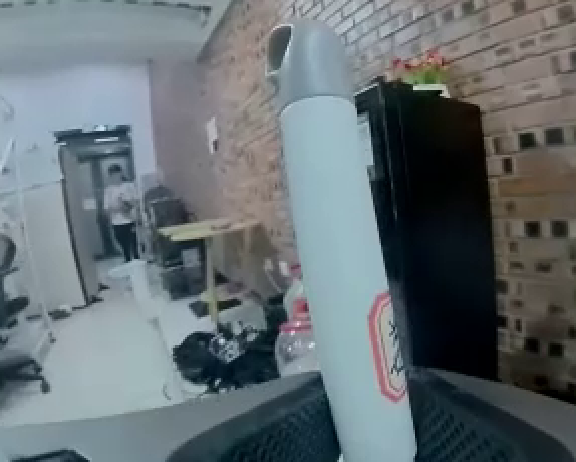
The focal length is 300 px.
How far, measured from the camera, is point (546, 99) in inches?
21.28

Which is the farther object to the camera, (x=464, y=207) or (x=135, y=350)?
(x=135, y=350)

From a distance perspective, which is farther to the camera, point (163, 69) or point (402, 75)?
point (163, 69)

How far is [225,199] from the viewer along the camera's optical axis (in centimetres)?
300.1

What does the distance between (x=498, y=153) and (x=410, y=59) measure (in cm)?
47.1

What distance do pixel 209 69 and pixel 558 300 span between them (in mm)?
3273

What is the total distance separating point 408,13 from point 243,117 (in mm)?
1598

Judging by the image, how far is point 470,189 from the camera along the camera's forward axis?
67.8cm

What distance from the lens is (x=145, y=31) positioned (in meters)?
2.722

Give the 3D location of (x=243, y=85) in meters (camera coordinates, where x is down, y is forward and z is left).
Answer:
(-1.070, 2.179, 0.368)

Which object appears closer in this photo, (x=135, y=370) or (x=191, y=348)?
(x=191, y=348)

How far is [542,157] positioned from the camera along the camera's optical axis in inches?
23.16

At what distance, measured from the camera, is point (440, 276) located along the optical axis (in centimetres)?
62.8

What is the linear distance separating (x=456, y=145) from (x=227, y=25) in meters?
2.475

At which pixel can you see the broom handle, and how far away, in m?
[344, 242], 0.079 m

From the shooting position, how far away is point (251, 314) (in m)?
2.594

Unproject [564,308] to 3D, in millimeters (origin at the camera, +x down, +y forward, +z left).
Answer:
(239, 602, -747)

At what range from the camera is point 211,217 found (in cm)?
361.3
